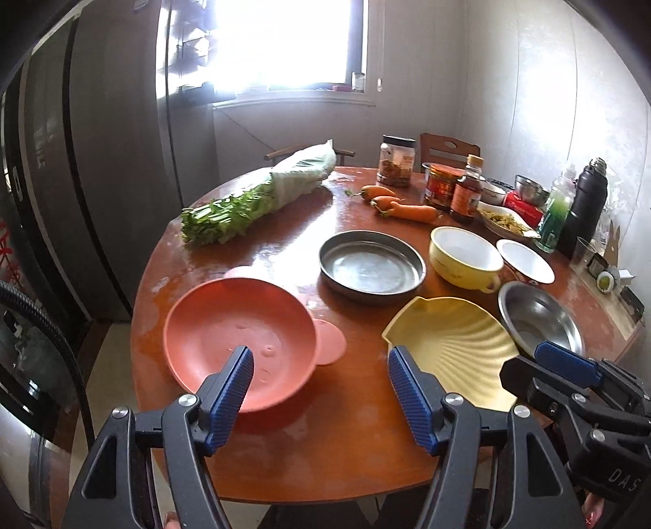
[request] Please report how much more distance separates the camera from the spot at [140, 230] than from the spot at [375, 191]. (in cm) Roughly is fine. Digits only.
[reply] 28
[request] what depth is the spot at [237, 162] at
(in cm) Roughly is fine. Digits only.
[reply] 127
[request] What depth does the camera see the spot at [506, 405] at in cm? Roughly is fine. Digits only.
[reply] 15
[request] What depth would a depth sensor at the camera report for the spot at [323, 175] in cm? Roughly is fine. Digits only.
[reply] 51
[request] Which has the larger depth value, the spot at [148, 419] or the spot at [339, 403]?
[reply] spot at [339, 403]
